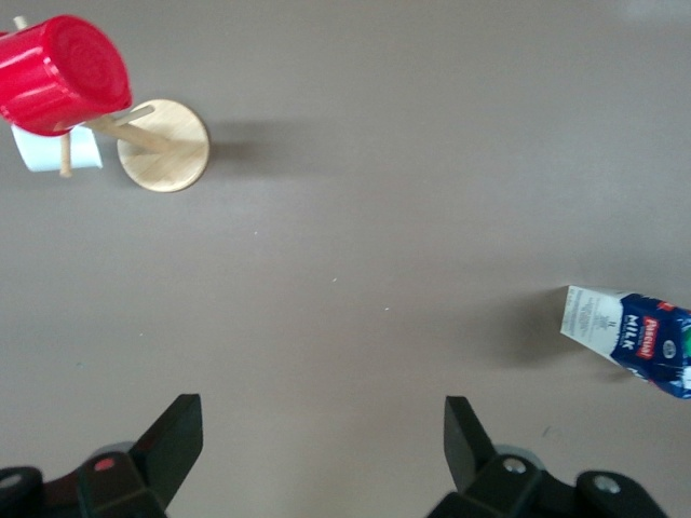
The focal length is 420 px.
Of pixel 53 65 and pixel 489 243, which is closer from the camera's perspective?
pixel 53 65

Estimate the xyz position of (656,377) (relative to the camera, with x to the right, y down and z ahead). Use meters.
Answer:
(0.318, 0.117, 0.428)

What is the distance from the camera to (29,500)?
0.311 feet

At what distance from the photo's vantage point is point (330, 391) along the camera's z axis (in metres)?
0.616

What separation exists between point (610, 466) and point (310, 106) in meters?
0.686

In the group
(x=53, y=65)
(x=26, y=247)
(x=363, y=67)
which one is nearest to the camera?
(x=53, y=65)

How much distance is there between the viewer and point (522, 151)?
1.880ft

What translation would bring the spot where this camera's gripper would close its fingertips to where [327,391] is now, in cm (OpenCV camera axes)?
(-2.1, 12.6, 45.2)

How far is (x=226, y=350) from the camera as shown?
613 mm

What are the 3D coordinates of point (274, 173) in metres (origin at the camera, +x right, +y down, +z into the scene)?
(-0.104, -0.126, 0.585)

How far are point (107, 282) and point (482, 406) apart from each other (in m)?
0.578

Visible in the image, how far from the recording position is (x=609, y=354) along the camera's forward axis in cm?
49.7

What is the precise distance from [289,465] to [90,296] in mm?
390

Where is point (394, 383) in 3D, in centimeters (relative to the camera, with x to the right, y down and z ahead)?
(6.7, 17.6, 61.2)

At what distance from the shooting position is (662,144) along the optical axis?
568 mm

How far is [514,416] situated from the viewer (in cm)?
61.4

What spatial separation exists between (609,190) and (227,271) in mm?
549

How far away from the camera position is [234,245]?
596 mm

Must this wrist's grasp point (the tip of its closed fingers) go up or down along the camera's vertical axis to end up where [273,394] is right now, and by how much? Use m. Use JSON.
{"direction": "down", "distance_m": 0.132}

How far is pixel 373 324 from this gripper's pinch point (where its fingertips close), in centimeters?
44.2

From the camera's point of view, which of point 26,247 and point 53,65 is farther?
point 26,247

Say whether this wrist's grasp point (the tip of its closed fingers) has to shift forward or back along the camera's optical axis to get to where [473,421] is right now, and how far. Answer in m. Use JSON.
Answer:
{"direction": "back", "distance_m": 0.032}

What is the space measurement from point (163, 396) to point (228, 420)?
10.3 centimetres

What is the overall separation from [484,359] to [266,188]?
398mm

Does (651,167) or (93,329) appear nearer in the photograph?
(651,167)

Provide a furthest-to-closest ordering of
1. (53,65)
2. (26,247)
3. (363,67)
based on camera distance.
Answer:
(26,247) → (363,67) → (53,65)

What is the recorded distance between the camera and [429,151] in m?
0.576
